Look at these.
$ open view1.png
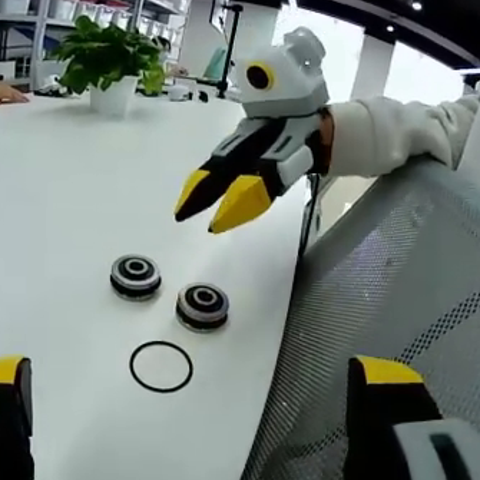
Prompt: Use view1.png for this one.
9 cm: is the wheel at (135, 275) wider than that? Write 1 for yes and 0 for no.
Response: 0

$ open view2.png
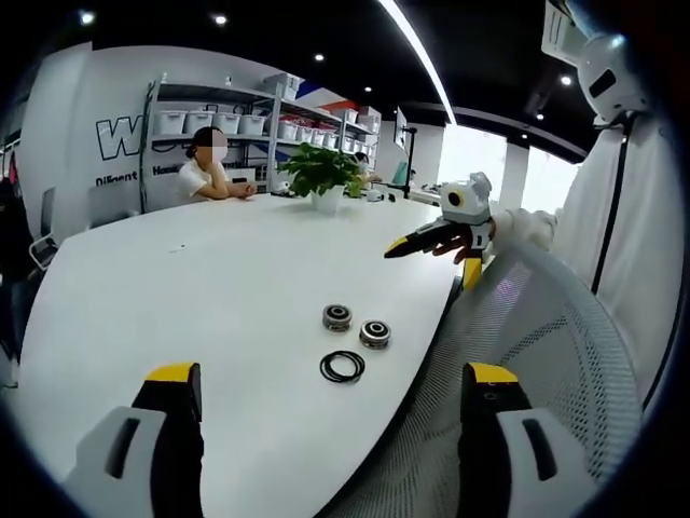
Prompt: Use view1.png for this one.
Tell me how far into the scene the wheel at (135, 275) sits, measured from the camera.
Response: 24.7 cm.

